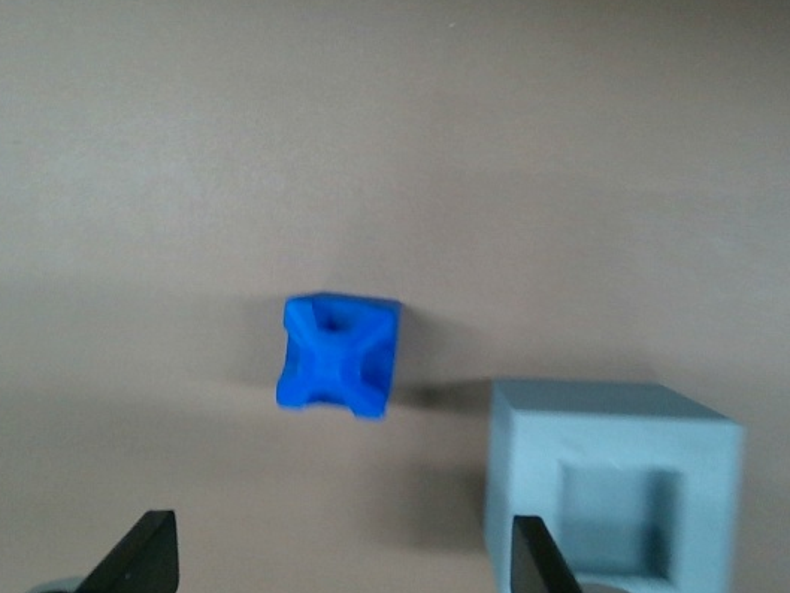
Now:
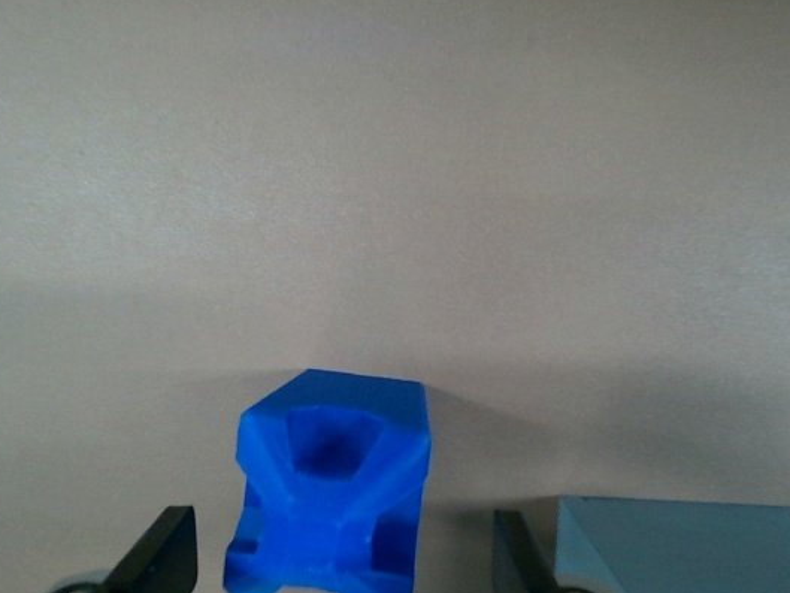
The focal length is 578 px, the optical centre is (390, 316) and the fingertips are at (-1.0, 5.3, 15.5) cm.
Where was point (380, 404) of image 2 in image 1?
[368, 302]
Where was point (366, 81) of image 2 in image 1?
[359, 92]
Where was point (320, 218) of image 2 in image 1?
[328, 188]
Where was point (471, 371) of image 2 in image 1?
[432, 292]
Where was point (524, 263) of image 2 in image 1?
[470, 218]
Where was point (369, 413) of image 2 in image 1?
[361, 305]
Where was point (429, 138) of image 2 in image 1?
[403, 131]
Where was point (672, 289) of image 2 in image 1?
[572, 235]
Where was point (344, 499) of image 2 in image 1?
[346, 345]
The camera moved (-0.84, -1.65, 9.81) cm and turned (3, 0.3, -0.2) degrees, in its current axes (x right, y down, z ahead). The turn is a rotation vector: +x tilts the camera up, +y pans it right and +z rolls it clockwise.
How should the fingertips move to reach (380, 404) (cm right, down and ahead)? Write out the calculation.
In image 1: (368, 302)
Lens distortion: small
With the camera's turn undone = (368, 302) rotated by (-3, -0.3, 0.2) degrees = (365, 332)
Disparity in y = 332 - 404 = -72 px
Pixels from centre = 332 - 316 = 16 px
Depth = (focal length * move down - pixels from centre * move ahead) / disparity = (578 * (-1.65) - 16 * 9.81) / (-72) = (-953.7 - 156.96) / (-72) = -1110.66 / (-72) = 15.4 cm
Right of the camera = (x - centre x) * depth / focal length = (380 - 390) * 15.4 / 578 = -0.3 cm
Down from the camera = (y - centre y) * depth / focal length = (404 - 316) * 15.4 / 578 = 2.3 cm
From the fingertips = (right, down, depth) - fingertips = (-0.3, 2.3, 15.4) - (-1.0, 5.3, 15.5) = (0.7, -3.0, -0.1) cm
If I closed now, would that point be between the fingertips? no
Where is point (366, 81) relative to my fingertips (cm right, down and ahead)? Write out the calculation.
In image 1: (359, 92)
Lens distortion: small
With the camera's turn undone = (359, 92) rotated by (-3, -0.3, 0.2) degrees = (357, 126)
Disparity in y = 126 - 81 = 45 px
Pixels from centre = 126 - 316 = -190 px
Depth = (focal length * move down - pixels from centre * move ahead) / disparity = (578 * (-1.65) - (-190) * 9.81) / 45 = (-953.7 - (-1863.9)) / 45 = 910.2 / 45 = 20.2 cm
Right of the camera = (x - centre x) * depth / focal length = (366 - 390) * 20.2 / 578 = -0.8 cm
Down from the camera = (y - centre y) * depth / focal length = (81 - 316) * 20.2 / 578 = -8.2 cm
From the fingertips = (right, down, depth) - fingertips = (-0.8, -8.2, 20.2) - (-1.0, 5.3, 15.5) = (0.2, -13.5, 4.7) cm
If I closed now, would that point be between the fingertips? no
